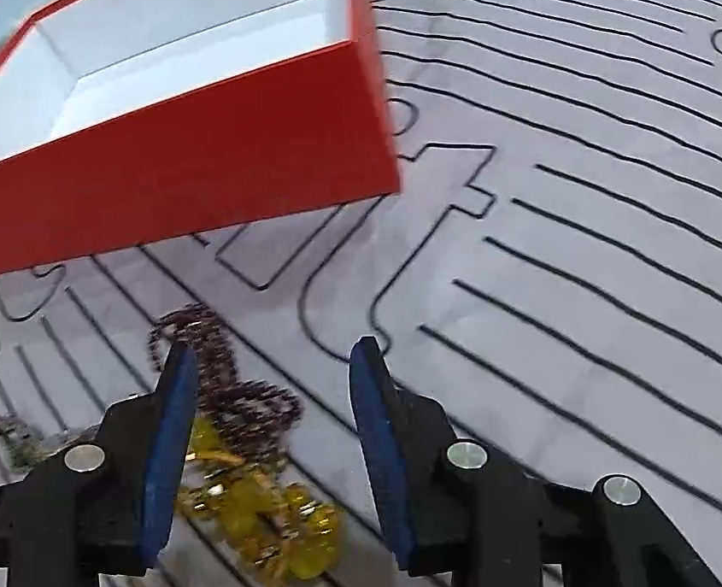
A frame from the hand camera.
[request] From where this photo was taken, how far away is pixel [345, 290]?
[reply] 178 millimetres
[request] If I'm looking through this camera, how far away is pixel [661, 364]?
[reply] 136 millimetres
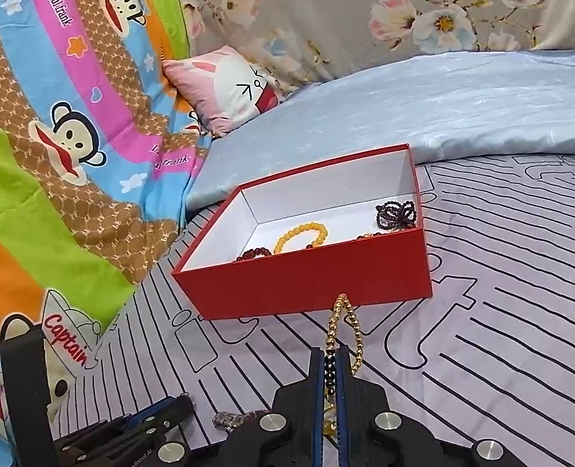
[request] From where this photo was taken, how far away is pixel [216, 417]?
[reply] 217 millimetres
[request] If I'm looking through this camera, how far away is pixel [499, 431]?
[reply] 129 millimetres
